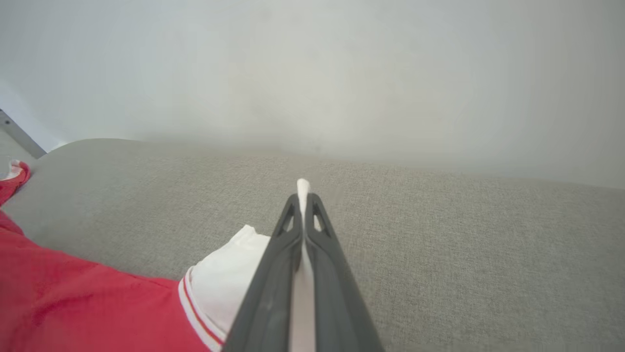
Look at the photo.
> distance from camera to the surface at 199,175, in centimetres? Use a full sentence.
The surface at 199,175 sits 21 centimetres from the camera.
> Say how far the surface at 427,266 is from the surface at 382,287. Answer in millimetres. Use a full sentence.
The segment joining the surface at 427,266 and the surface at 382,287 has a length of 33 millimetres.
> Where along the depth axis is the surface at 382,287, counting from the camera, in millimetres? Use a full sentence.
Along the camera's viewing axis, the surface at 382,287 is 142 millimetres out.
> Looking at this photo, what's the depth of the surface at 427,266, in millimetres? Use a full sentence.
The z-distance from the camera to the surface at 427,266 is 148 millimetres.
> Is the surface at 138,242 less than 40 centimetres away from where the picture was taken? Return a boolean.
true
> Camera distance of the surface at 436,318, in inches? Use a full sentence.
From where the picture was taken, the surface at 436,318 is about 5 inches away.
